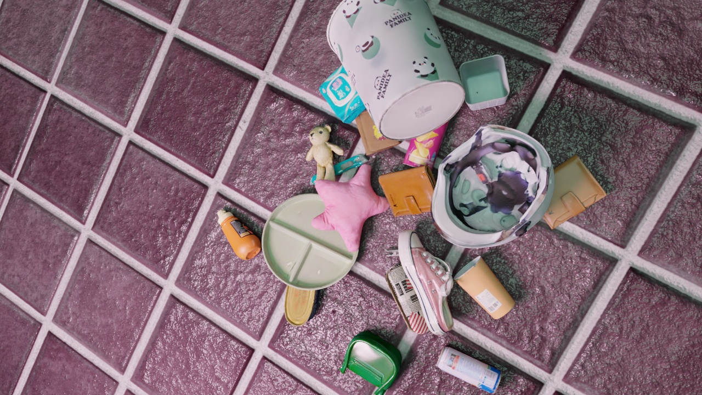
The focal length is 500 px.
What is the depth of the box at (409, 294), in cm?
113.1
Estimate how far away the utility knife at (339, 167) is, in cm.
121.4
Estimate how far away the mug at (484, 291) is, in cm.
109.0
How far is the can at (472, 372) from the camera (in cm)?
111.0
